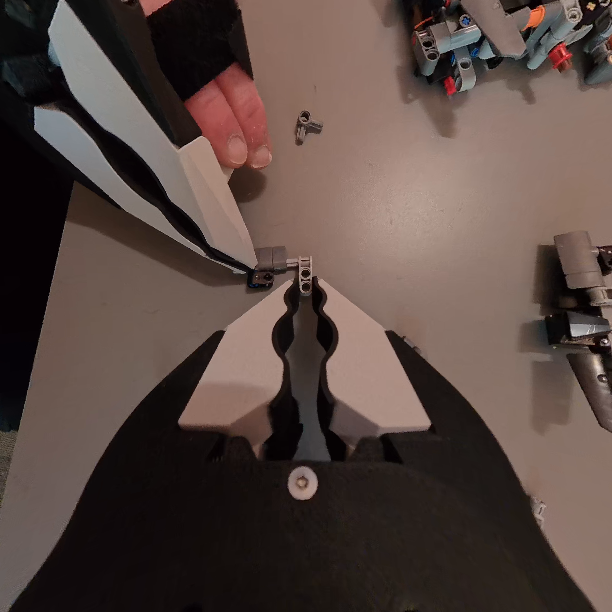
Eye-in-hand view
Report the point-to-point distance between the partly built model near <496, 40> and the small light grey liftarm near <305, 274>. The distance is about 141 mm.
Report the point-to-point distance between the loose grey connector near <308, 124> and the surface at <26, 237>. The distance is about 188 mm.
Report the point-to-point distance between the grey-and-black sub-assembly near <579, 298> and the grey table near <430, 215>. The distance is about 90 mm.
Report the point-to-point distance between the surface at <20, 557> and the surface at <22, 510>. The distance is about 28 mm.
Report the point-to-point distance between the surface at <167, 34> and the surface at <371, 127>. The distance is about 113 mm.
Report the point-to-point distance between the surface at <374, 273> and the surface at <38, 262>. The distance is about 210 mm.
